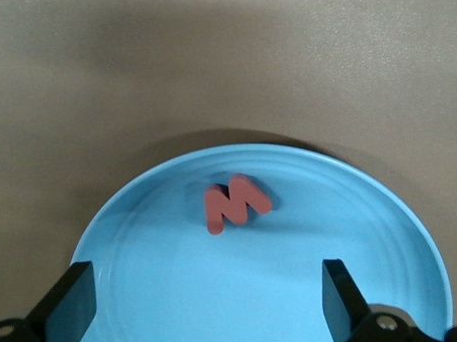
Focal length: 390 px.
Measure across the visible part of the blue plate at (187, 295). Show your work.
Real size: about 17.6 cm
Edges: (75, 253), (438, 253)
Apparent size = 438 - 75 = 363 px
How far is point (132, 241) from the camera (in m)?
0.206
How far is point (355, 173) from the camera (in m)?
0.178
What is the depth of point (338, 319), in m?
0.124
